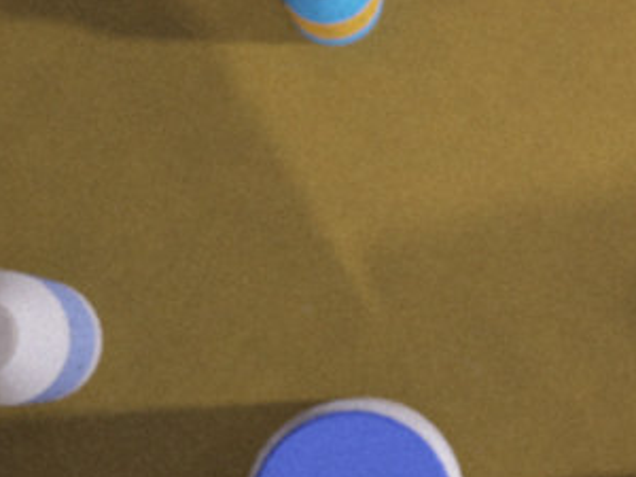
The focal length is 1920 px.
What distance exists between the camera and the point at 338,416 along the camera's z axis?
738mm

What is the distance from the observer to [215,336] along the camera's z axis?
863 mm

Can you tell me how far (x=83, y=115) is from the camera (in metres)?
0.874

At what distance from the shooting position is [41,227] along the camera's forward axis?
0.872 meters

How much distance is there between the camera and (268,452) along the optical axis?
0.756m

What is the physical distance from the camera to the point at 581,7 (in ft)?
2.830

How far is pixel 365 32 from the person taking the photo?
867mm
